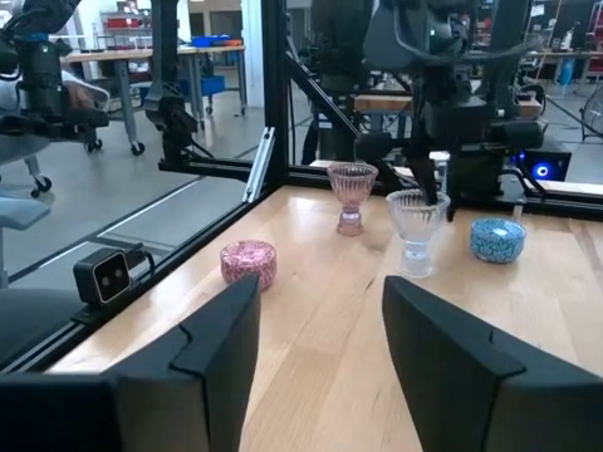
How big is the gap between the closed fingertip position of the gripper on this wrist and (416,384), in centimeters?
3.3

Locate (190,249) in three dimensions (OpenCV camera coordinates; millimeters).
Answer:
(-148, 31, 536)

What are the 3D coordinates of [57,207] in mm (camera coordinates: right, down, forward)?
(-1773, -132, 2877)

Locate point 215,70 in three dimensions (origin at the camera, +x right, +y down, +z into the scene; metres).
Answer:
(-1.101, -1.979, 5.133)

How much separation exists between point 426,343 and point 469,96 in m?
0.385

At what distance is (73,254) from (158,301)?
2138 mm

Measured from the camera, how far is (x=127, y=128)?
13.286 feet

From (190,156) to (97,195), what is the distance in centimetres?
263.7

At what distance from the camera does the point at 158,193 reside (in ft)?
10.279

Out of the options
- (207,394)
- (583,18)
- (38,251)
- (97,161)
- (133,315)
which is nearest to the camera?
(207,394)

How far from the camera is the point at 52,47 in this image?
47.2cm

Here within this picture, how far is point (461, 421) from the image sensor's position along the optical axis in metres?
0.070

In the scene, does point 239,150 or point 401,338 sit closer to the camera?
point 401,338

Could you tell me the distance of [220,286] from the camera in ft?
1.508

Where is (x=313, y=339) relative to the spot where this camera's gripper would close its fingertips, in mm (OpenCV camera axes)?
(4, 87, 267)

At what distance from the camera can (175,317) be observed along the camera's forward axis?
16.09 inches

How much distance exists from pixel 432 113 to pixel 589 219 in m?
0.381

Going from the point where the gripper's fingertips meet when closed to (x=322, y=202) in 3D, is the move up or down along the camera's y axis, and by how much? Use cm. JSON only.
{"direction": "up", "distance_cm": 5.8}

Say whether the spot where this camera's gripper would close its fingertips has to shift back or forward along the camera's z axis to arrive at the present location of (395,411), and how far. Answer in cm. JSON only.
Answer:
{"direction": "forward", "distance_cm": 19.4}

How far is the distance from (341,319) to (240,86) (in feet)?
17.182

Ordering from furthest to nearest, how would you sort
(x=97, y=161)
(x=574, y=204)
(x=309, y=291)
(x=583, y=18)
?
1. (x=583, y=18)
2. (x=97, y=161)
3. (x=574, y=204)
4. (x=309, y=291)

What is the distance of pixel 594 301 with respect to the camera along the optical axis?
0.428m

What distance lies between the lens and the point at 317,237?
570 mm

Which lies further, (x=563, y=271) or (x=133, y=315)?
(x=563, y=271)

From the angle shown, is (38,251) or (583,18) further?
(583,18)

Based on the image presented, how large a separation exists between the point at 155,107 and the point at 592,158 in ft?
13.822

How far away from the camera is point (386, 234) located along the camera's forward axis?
1.909 ft
